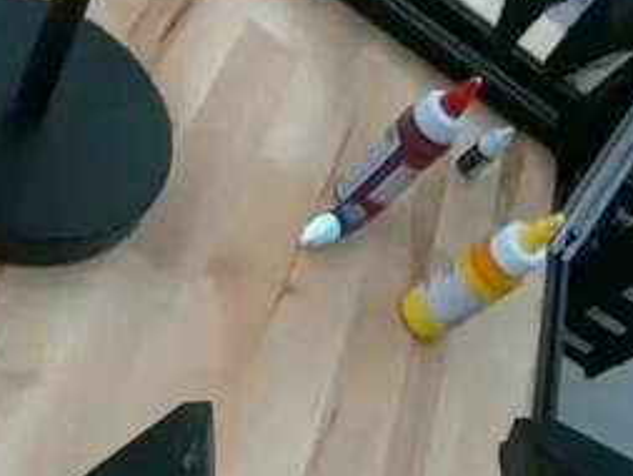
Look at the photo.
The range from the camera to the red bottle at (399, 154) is 46.9 centimetres.
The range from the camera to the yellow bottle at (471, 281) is 45.5 centimetres.
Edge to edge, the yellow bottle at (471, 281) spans 3.5 centimetres.
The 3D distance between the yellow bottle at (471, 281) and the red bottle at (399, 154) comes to 8.5 centimetres.
